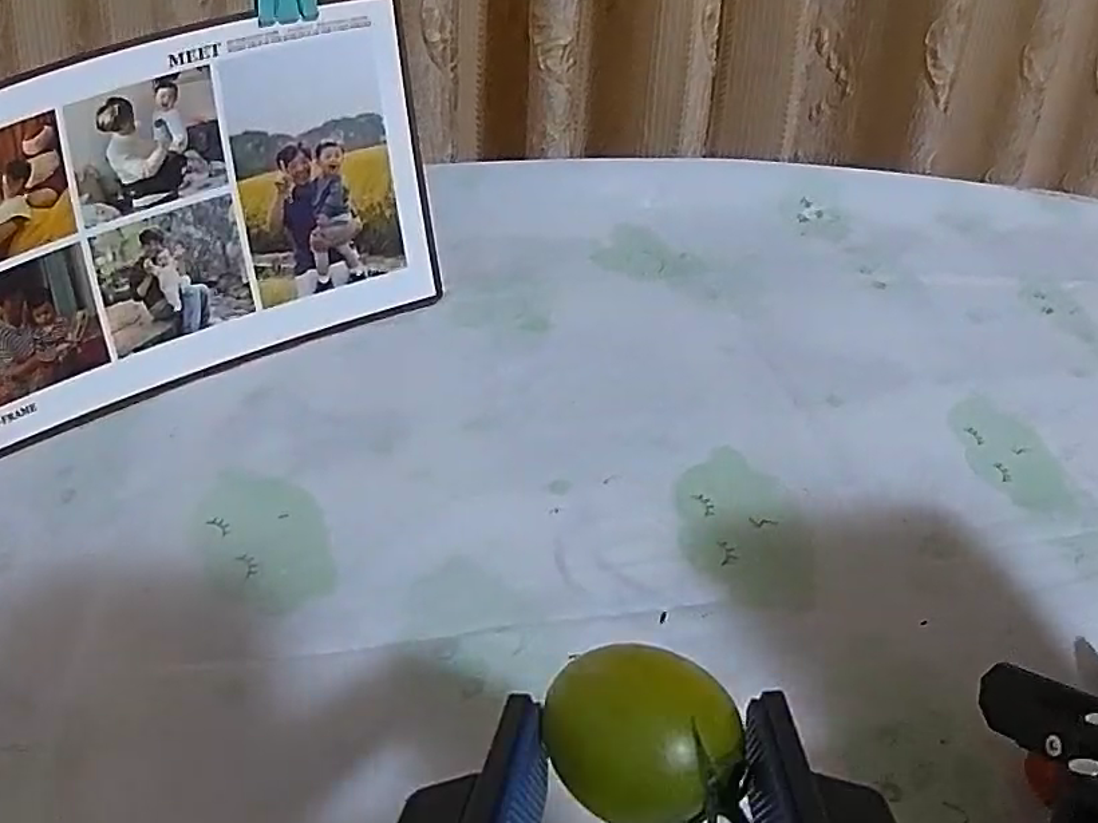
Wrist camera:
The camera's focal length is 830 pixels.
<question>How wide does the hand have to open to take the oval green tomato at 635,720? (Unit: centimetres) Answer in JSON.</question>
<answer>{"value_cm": 2.7}</answer>
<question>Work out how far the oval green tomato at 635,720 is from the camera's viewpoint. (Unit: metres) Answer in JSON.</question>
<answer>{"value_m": 0.109}</answer>
